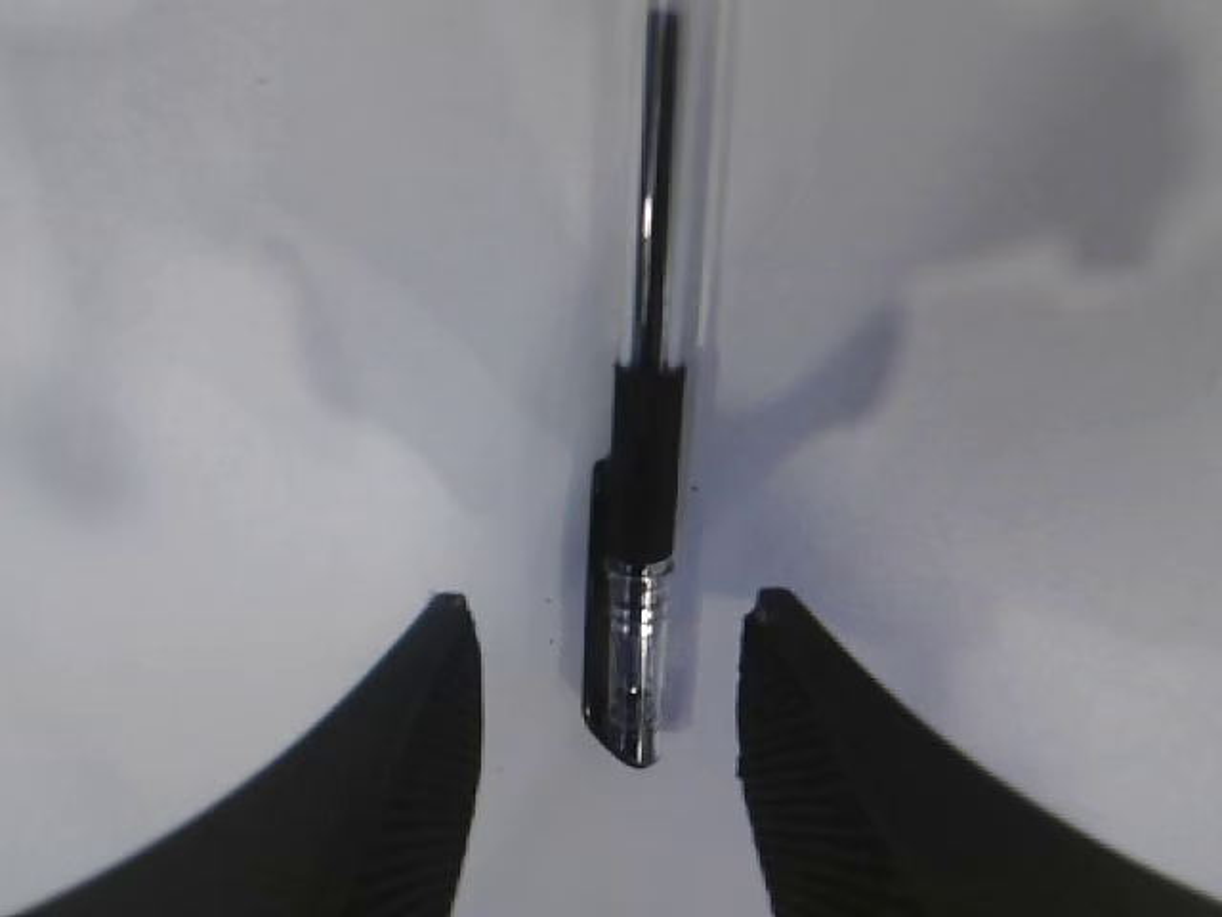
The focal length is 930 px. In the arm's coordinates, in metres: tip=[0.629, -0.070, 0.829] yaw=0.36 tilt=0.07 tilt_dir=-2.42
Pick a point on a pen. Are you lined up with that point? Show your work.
Pen: pixel (646, 480)
Spot straight below the gripper: (613, 530)
Gap right in the picture: about 0.004 m
Gap up in the picture: about 0.008 m
Picture right, in the arm's axes = (cos(yaw), sin(yaw)) = (cos(0.36), sin(0.36)) = (0.936, 0.352)
Picture up, in the arm's axes = (-sin(yaw), cos(yaw)) = (-0.352, 0.936)
Move = gap right * picture right + gap up * picture up = 0.004 * (0.936, 0.352) + 0.008 * (-0.352, 0.936) = (0.001, 0.009) m
New position = tip + move = (0.629, -0.070) + (0.001, 0.009) = (0.630, -0.061) m
Distance to move = sqrt(0.001^2 + 0.009^2) = 0.009 m
Lined up (within 0.02 m)? 0.009 < 0.02, so yes
